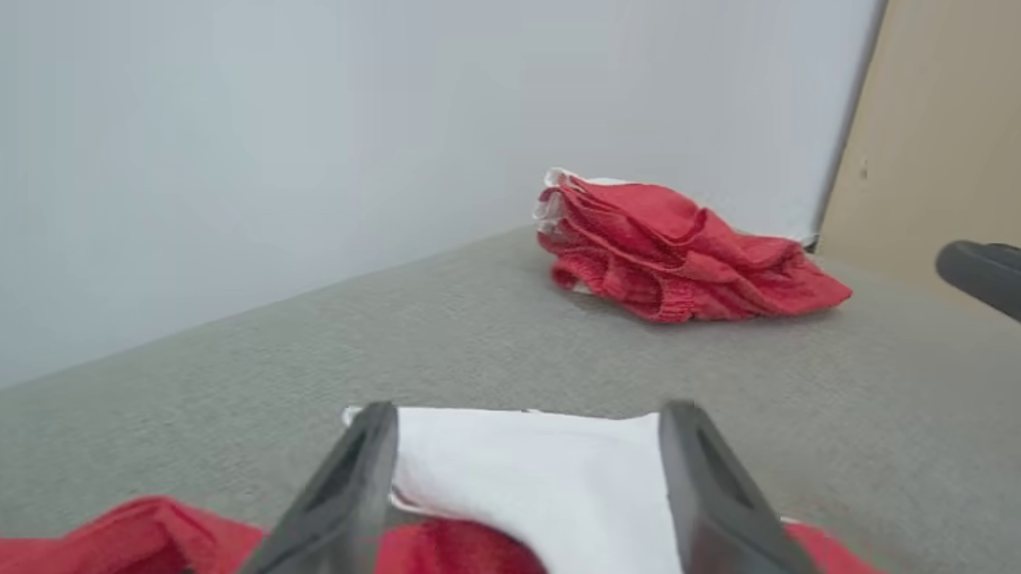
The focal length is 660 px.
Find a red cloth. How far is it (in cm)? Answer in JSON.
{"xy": [644, 245], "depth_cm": 37.1}
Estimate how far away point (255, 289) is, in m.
0.531
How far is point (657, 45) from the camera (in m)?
0.748
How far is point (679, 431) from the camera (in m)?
0.094
